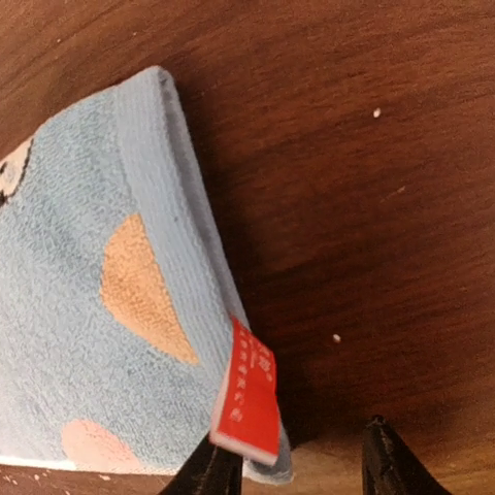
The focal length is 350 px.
Operator: The red label: nearer than 80 millimeters to the end effector's fingertips?
A) No
B) Yes
Robot: B
Operator: The towel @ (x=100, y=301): nearer than 200 millimeters to the end effector's fingertips?
A) No
B) Yes
Robot: B
